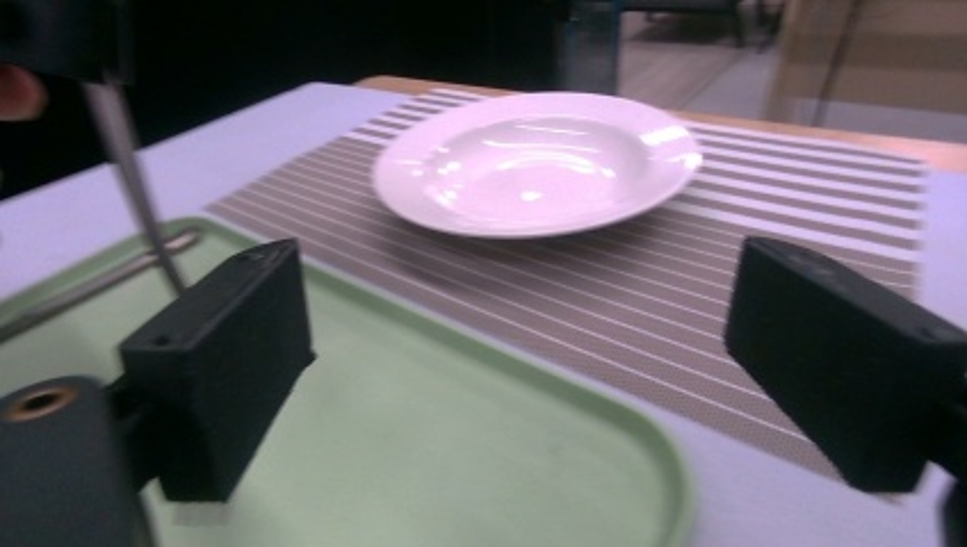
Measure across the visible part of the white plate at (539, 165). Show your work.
Physical size ~ 20.6 cm
Opposite edges: (374, 175), (700, 154)
Apparent size = sqrt((700 - 374)**2 + (175 - 154)**2) = 327 px
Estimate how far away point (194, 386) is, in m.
0.061
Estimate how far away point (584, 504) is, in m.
0.173
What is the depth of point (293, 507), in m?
0.185
